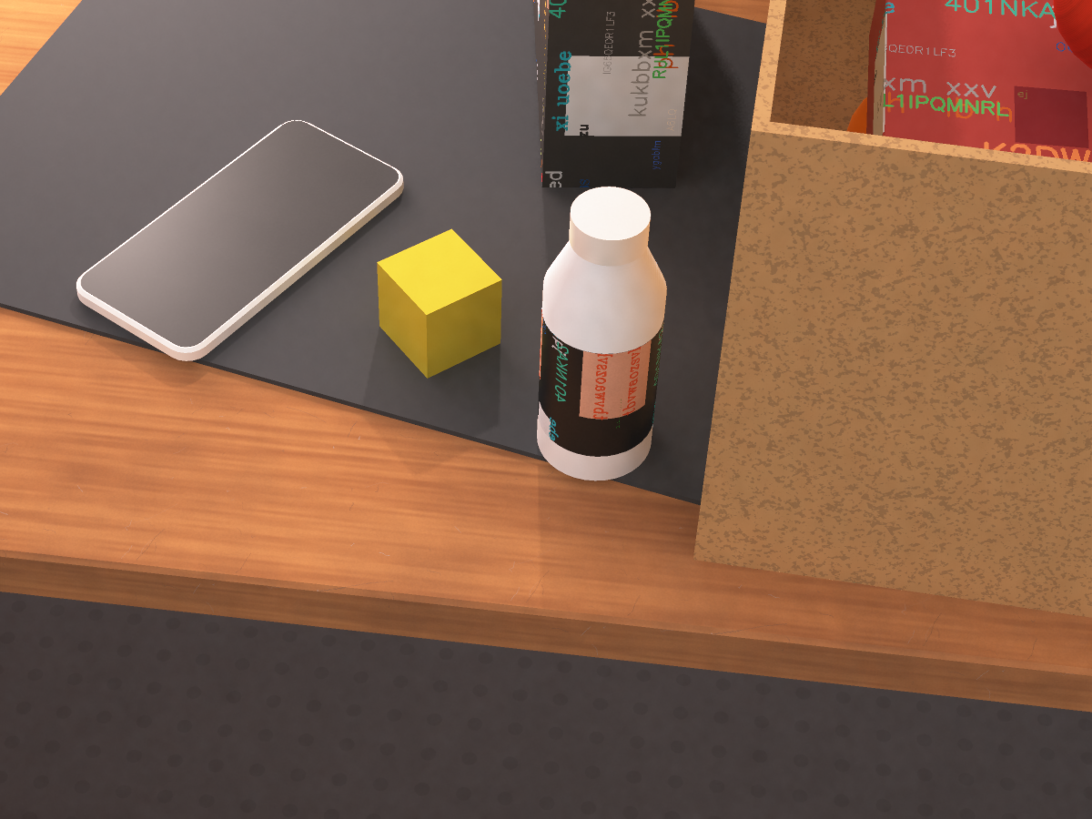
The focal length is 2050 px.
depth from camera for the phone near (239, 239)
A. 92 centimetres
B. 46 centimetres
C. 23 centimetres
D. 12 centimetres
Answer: A. 92 centimetres
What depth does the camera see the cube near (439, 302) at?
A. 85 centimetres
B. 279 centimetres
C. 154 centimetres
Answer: A. 85 centimetres
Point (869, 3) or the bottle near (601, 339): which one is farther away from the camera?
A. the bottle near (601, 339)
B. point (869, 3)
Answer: B. point (869, 3)
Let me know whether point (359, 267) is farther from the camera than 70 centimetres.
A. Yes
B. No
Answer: A. Yes
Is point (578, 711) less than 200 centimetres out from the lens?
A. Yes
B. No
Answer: A. Yes
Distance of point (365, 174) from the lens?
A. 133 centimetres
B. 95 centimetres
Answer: B. 95 centimetres
